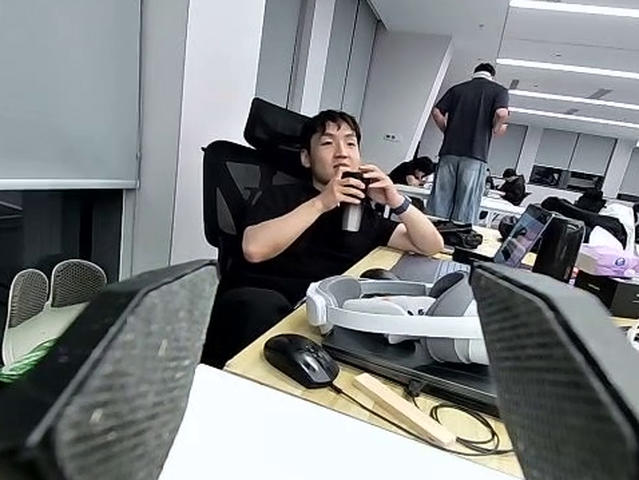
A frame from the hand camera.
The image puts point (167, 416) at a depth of 8 cm.
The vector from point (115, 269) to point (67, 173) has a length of 41 cm.
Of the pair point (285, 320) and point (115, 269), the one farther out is point (115, 269).
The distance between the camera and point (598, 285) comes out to 101 cm.
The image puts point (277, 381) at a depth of 48 cm.
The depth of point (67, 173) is 125 cm.
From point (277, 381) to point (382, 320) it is 15 cm.
